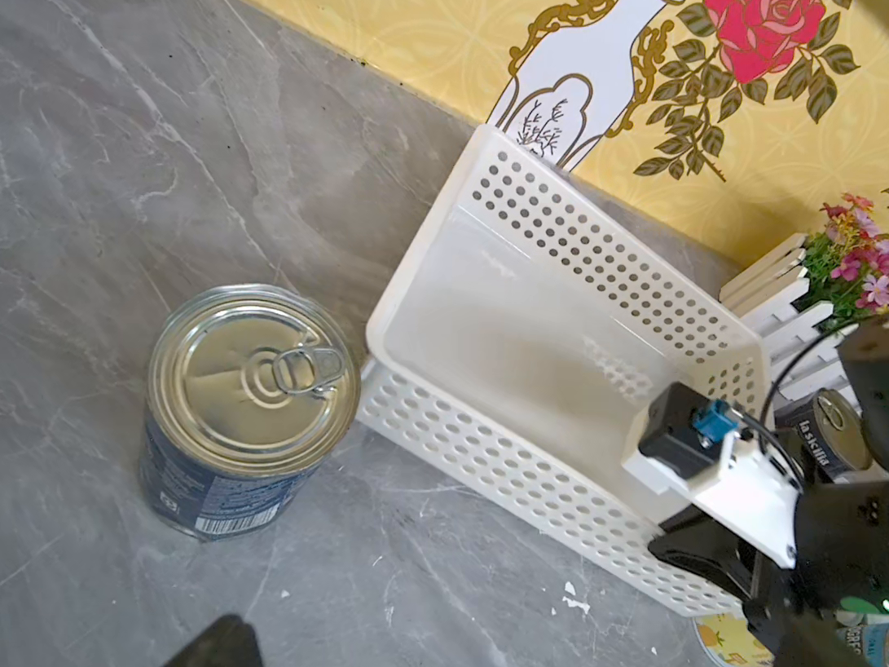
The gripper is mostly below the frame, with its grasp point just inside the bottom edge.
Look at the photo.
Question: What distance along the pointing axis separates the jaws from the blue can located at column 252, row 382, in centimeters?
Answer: 14.0 cm in the pointing direction.

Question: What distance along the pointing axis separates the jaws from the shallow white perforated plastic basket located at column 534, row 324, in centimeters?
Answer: 38.6 cm in the pointing direction.

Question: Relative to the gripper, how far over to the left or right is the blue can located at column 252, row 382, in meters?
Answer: I'd say 0.110 m left.

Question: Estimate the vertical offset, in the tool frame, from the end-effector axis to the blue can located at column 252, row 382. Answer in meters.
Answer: Move the gripper 0.034 m down.

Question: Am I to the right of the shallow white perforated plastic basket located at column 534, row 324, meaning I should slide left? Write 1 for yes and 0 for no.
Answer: 0

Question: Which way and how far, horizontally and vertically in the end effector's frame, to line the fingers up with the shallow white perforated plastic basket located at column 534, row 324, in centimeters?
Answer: It's 2.4 cm right and 12.5 cm down.

